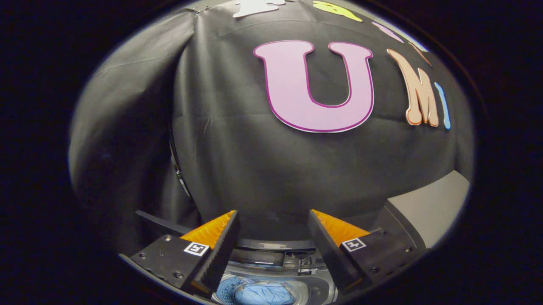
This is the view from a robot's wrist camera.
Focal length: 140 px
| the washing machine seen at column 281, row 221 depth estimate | Not found. |
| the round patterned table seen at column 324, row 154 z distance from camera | Not in frame. |
| the spot at pixel column 292, row 179 to the black cloth wall seen at column 237, row 140 dist | 15.8 centimetres. |
| range to the spot at pixel column 255, row 160 | 30.3 centimetres. |
| real distance the spot at pixel column 363, row 187 to the spot at pixel column 209, row 194 | 41.0 centimetres. |
